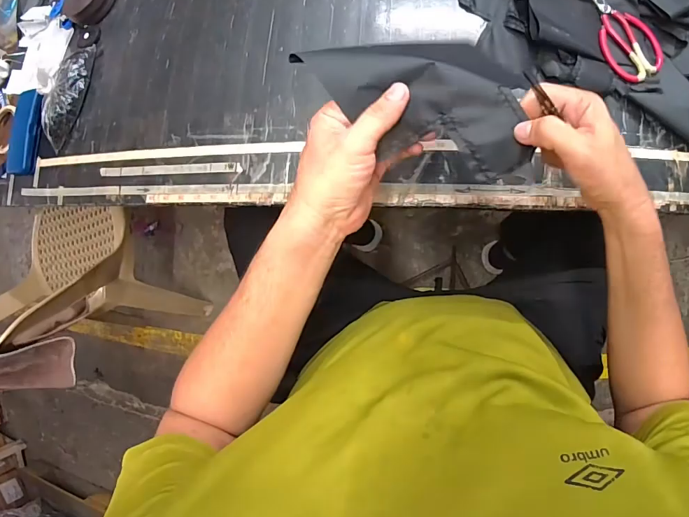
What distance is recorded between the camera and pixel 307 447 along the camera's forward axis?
263 millimetres

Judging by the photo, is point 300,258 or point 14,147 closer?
point 300,258

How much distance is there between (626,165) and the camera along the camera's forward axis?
27.6 centimetres

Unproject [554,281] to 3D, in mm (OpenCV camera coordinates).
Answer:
(286, 35, 541)

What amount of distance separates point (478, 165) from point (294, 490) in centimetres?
26.9

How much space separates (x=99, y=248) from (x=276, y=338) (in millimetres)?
824

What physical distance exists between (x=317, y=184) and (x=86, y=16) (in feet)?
2.063

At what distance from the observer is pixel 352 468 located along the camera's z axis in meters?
0.245

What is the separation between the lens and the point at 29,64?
619 mm

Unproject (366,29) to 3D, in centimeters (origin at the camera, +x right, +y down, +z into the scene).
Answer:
(2.5, -30.4, 51.6)

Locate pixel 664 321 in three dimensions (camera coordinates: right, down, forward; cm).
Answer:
(28.6, 6.3, 30.8)

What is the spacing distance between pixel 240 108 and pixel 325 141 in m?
0.280

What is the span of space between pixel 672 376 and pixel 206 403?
0.446 m

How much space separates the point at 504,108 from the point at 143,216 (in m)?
1.461

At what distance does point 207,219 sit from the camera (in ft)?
4.712

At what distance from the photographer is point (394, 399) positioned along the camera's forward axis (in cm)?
29.6

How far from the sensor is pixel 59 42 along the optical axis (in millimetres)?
613

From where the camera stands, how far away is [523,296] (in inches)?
21.87

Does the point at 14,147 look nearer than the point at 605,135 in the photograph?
No

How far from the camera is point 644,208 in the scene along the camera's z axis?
27.9 centimetres
